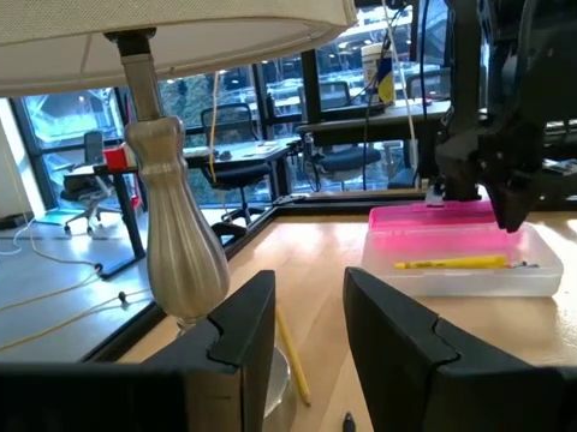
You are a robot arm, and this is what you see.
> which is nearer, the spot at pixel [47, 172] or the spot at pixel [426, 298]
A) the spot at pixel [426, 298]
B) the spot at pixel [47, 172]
A
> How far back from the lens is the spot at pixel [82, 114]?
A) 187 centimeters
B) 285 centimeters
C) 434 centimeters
C
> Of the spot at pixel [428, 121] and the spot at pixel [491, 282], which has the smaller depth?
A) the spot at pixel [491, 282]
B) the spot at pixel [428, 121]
A
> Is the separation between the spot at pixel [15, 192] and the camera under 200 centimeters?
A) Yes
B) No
B
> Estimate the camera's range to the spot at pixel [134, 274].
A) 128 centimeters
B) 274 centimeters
B
